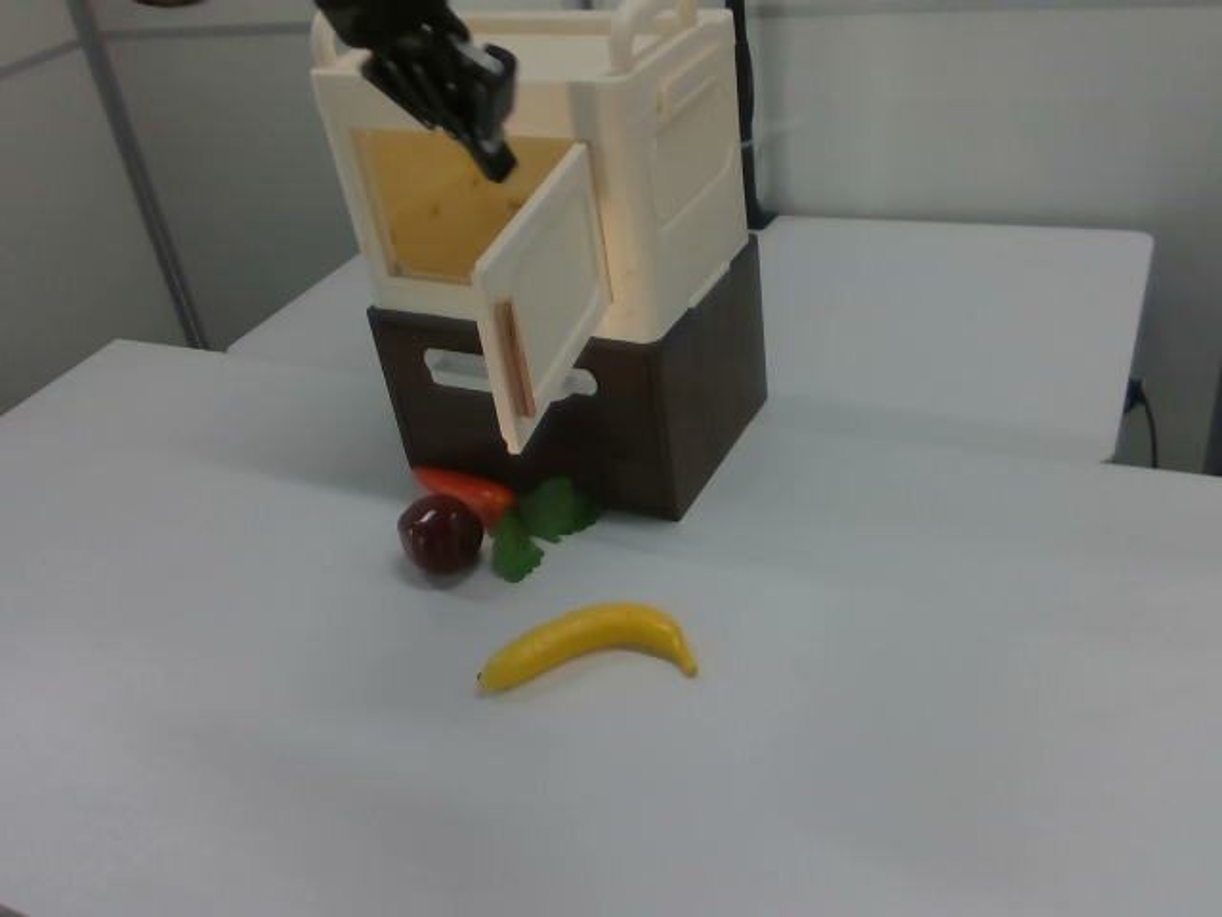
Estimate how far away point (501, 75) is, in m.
0.67
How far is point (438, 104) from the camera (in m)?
0.71
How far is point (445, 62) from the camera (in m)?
0.68
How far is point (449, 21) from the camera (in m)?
0.67
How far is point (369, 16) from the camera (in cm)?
64.4
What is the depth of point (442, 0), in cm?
65.8
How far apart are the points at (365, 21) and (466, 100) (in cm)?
8.6
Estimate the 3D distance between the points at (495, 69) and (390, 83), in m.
0.10
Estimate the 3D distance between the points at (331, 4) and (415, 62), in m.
0.06
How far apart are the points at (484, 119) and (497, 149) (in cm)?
4.2
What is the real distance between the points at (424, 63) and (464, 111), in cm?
4.3
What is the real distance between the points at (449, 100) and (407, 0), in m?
0.07
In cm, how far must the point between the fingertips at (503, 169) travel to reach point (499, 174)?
1.3
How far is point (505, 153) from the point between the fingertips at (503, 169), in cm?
2.2
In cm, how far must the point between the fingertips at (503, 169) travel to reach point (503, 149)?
2.4
